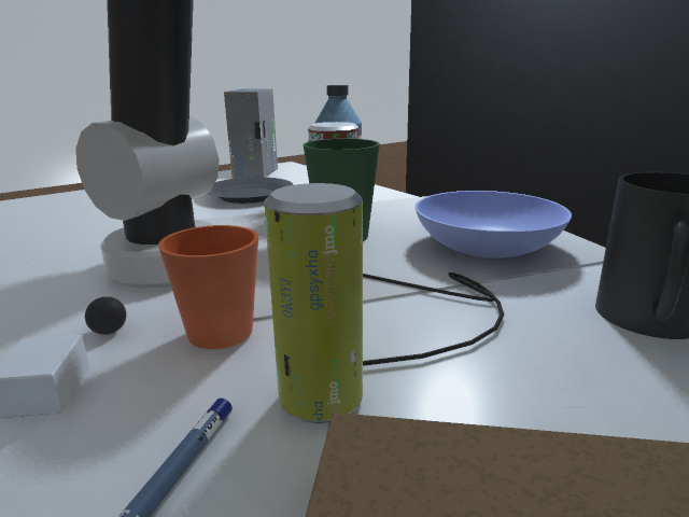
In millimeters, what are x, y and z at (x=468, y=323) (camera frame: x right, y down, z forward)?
(101, 53, 409)

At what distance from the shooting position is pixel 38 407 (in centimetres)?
30.6

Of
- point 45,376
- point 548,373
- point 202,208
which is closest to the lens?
point 45,376

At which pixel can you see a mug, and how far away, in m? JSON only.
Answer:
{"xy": [648, 256], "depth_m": 0.370}

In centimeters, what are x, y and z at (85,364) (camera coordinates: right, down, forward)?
(-17.9, 7.3, 34.8)

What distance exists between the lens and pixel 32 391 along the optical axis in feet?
0.989

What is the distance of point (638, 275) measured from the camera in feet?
1.242

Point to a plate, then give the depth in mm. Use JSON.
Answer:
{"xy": [247, 189], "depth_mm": 847}

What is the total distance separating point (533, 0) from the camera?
0.938m

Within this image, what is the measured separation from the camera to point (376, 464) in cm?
21.6

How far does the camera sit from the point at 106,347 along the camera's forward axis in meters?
0.382

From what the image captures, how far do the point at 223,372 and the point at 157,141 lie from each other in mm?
227

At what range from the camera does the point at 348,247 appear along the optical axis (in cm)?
26.1

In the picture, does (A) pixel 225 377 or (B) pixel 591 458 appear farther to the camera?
(A) pixel 225 377

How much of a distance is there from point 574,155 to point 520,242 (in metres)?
0.550

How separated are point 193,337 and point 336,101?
0.437m

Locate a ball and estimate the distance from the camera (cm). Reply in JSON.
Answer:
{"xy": [106, 316], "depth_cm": 38.5}

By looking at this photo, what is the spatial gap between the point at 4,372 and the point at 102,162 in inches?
8.50

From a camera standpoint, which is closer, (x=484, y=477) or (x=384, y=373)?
(x=484, y=477)

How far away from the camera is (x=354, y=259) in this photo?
0.268 metres

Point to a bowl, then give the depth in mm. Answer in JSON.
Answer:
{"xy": [492, 218], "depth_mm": 618}
